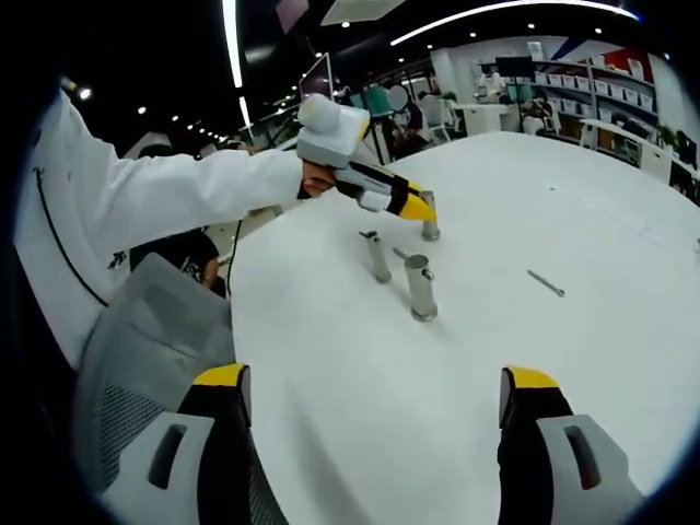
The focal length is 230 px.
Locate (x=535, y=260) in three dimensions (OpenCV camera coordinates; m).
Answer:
(0.201, -0.008, 0.219)

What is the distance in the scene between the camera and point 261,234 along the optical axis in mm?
524

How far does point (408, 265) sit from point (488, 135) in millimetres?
947

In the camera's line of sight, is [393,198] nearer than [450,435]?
No

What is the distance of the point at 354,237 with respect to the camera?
373 mm

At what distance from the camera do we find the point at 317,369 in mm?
203

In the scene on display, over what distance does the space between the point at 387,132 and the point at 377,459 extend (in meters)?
2.544

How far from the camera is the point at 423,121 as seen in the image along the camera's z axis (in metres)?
2.075

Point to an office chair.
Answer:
[142, 361]

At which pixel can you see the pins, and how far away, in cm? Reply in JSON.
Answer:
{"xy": [422, 288], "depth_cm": 18.8}

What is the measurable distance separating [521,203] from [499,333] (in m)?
0.259

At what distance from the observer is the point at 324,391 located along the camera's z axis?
0.183m

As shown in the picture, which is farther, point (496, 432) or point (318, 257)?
point (318, 257)

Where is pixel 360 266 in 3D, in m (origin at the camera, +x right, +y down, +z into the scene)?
(-0.005, -0.002, 0.309)

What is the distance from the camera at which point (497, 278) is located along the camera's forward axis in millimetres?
222

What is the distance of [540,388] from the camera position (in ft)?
0.216

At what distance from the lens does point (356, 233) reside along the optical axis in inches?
15.06

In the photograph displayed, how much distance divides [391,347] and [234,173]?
0.246 metres

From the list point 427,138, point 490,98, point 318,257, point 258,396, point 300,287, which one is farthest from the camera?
point 490,98
